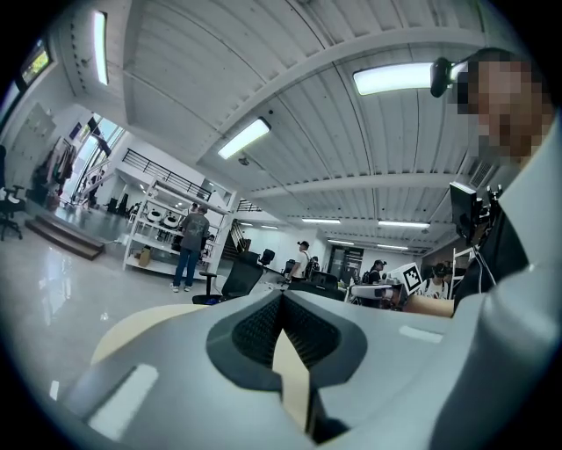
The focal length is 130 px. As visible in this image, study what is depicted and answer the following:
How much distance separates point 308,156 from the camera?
2143 millimetres

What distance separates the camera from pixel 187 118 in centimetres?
166.9

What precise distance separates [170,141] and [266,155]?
2444mm

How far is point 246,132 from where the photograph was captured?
147.3 centimetres

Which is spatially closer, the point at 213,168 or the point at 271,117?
the point at 271,117

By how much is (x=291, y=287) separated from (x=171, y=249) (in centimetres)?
259.4

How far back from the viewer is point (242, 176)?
11.219 feet

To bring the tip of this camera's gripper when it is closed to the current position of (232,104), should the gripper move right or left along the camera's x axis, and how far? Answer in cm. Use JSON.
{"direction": "left", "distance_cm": 67.8}

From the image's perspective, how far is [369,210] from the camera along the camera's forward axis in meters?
3.166

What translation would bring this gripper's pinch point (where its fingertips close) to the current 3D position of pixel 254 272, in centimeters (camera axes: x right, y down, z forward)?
(-34.9, 56.2, 151.9)

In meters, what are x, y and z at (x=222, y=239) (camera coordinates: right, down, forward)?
(-1.633, 0.432, 3.538)

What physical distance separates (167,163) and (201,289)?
7.952m

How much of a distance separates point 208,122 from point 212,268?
11.153 feet

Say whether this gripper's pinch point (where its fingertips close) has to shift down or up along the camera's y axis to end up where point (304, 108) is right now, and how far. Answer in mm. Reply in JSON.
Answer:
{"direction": "up", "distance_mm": 1476}

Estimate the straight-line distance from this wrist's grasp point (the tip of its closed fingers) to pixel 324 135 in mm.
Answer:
2097

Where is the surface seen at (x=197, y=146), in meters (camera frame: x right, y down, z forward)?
(-1.869, -1.742, 2.429)

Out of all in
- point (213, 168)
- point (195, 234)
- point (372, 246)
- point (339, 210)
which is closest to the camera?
point (195, 234)

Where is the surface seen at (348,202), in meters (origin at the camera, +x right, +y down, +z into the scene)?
(1.729, -0.555, 3.173)

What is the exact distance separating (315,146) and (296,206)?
255.5 cm

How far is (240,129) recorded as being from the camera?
1.873 m

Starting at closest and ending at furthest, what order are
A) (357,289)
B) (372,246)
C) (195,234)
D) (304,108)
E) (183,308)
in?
(357,289) → (183,308) → (304,108) → (195,234) → (372,246)

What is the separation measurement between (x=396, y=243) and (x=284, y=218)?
4.695 m

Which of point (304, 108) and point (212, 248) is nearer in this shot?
point (304, 108)

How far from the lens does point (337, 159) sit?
6.500 ft

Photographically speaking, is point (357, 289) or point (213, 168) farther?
point (213, 168)

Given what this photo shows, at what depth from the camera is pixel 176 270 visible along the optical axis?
1996mm

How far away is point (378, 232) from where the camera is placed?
171.90 inches
